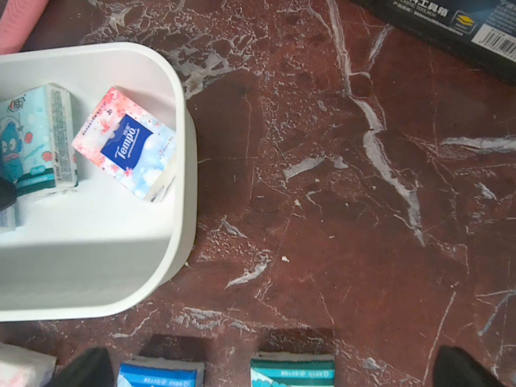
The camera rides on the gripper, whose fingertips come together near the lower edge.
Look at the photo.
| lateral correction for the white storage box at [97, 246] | left |
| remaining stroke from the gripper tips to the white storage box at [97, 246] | 5.9 in |
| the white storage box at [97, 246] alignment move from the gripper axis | left by 5.4 in, down by 3.2 in |
